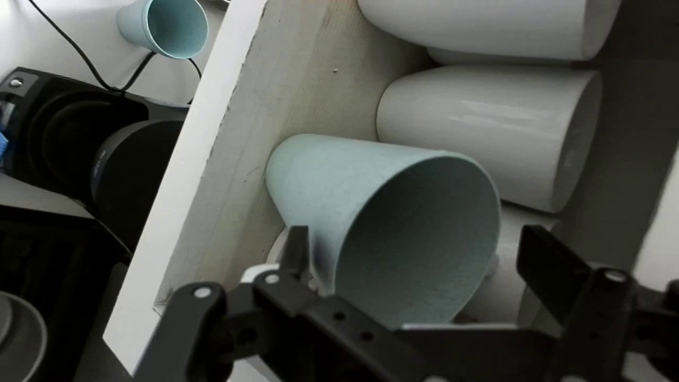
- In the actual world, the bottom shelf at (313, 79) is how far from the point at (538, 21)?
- About 137 millimeters apart.
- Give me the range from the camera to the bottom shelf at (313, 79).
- 264 millimeters or so.
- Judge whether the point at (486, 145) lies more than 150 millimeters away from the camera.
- Yes
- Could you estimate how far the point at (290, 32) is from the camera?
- Roughly 240 millimeters from the viewpoint.
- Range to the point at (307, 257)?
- Its depth is about 144 millimeters.
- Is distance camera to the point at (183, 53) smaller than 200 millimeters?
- No
